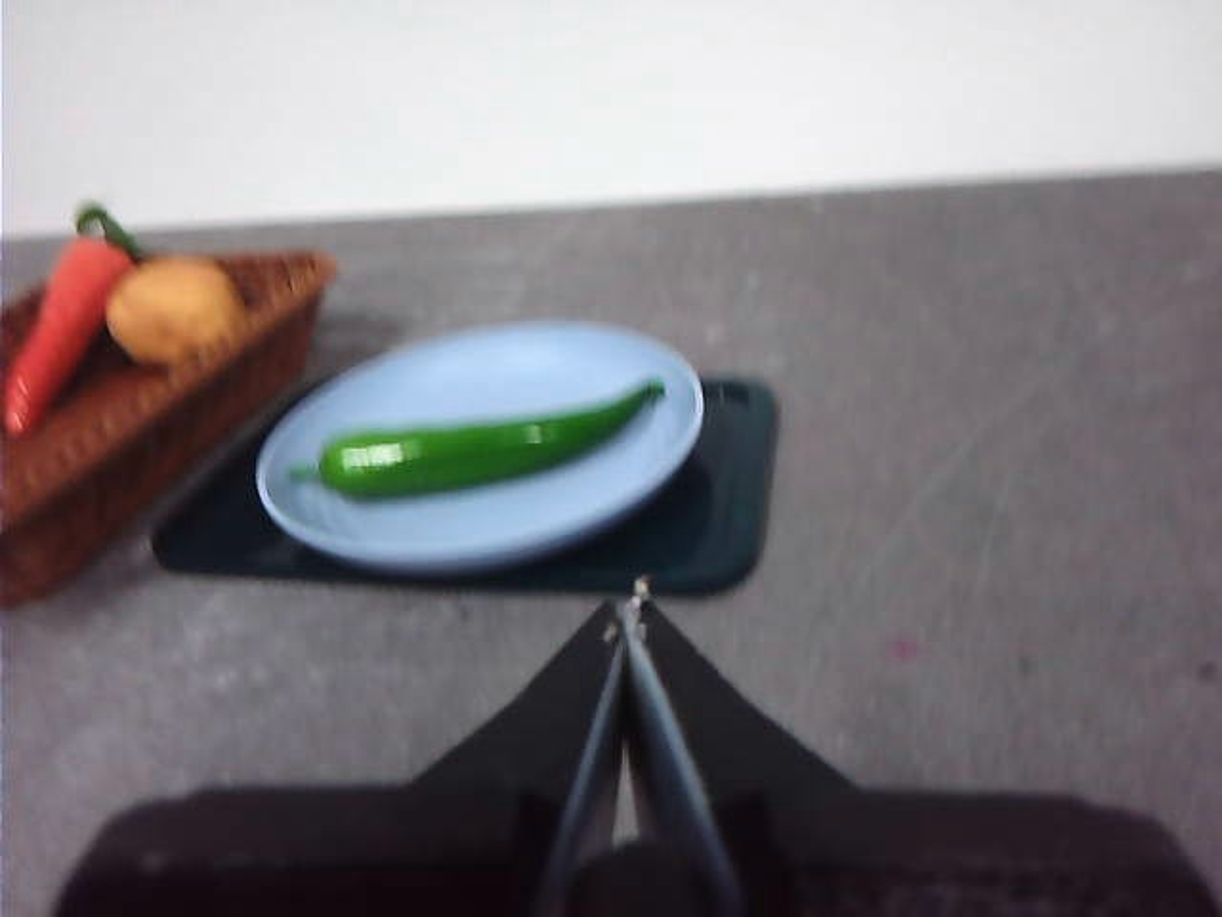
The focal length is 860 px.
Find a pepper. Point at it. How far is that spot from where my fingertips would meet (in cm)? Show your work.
Where the fingertips would meet: at (625, 622), depth: about 13.4 cm
Pepper: at (379, 463), depth: about 37.0 cm
Ahead = object depth - fingertip depth = 37.0 - 13.4 = 23.6 cm
Right of the fingertips: about -10.6 cm
Down from the fingertips: about -2.3 cm
Distance = sqrt(ahead^2 + right^2 + down^2) = sqrt(23.6^2 + (-10.6)^2 + (-2.3)^2) = 26.0 cm
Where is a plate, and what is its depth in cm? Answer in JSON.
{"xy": [524, 367], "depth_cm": 46.0}
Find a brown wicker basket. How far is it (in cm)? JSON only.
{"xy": [125, 430], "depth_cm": 36.4}
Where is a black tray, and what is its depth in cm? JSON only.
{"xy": [697, 535], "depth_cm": 34.4}
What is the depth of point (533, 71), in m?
0.686
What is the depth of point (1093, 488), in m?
0.343
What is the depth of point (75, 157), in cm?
79.5
